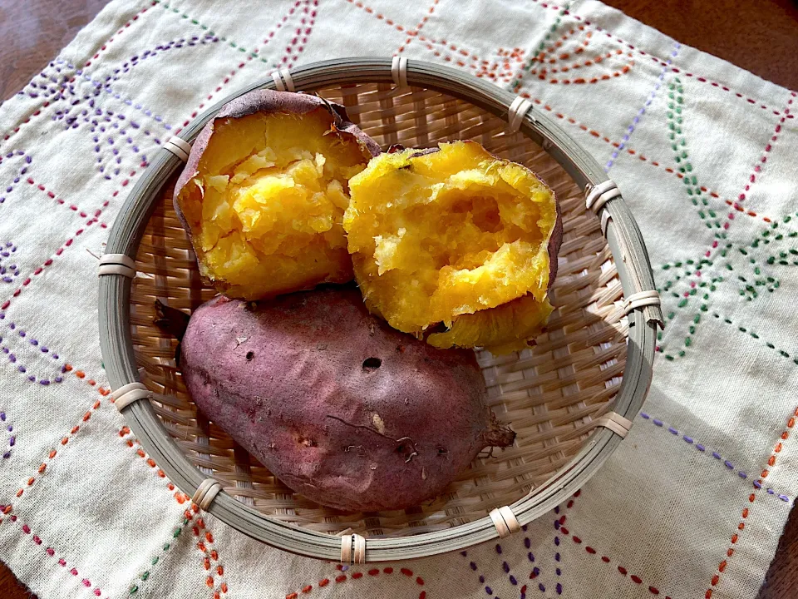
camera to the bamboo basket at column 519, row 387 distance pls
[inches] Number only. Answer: 15.8
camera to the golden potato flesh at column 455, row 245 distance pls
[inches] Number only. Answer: 14.1
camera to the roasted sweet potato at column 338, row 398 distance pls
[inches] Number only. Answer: 13.8
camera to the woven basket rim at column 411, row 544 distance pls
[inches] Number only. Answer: 13.2
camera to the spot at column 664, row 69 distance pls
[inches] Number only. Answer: 18.5
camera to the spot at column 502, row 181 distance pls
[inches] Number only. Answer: 13.6
